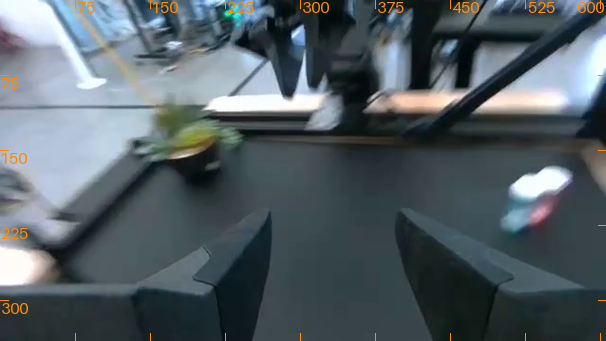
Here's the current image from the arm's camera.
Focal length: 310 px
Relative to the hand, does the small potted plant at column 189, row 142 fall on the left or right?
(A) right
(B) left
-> B
